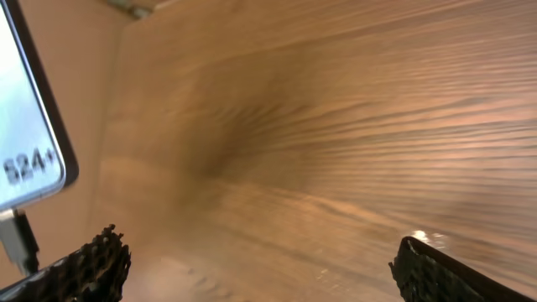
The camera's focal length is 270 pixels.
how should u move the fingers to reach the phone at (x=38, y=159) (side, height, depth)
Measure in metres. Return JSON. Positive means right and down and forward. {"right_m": -0.096, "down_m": -0.020, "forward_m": 0.029}
